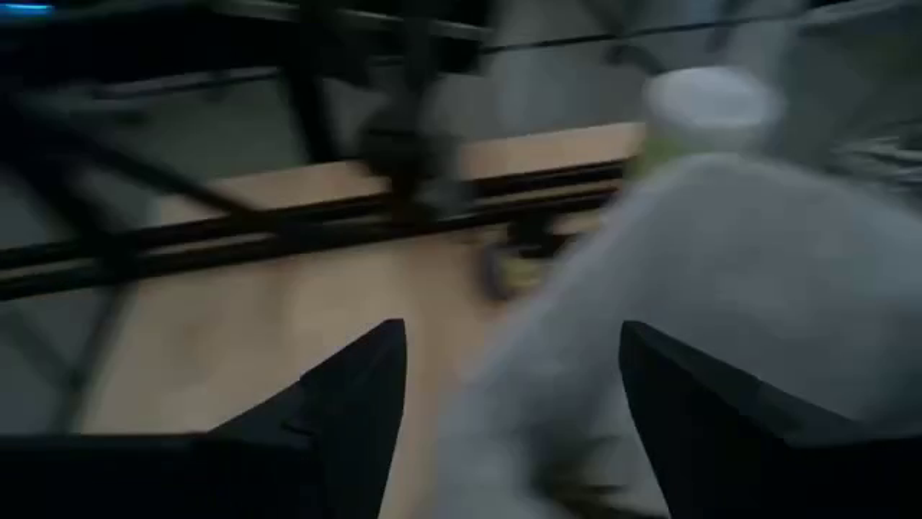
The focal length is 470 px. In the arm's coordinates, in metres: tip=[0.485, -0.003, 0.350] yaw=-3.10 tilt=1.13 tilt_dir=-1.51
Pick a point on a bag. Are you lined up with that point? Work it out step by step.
Bag: pixel (721, 302)
Spot straight below the gripper: below the picture
Error right in the picture ≈ 0.121 m
Error up in the picture ≈ 0.097 m
Picture right, in the arm's axes = (cos(yaw), sin(yaw)) = (cos(-3.10), sin(-3.10)) = (-0.999, -0.042)
Picture up, in the arm's axes = (-sin(yaw), cos(yaw)) = (0.042, -0.999)
Move = error right × picture right + error up × picture up = 0.121 × (-0.999, -0.042) + 0.097 × (0.042, -0.999) = (-0.117, -0.102) m
Target = tip + move = (0.485, -0.003) + (-0.117, -0.102) = (0.368, -0.105) m
Distance to move = √((-0.117)² + (-0.102)²) = 0.155 m
Lined up (within 0.02 m)? 0.155 ≥ 0.02, so no
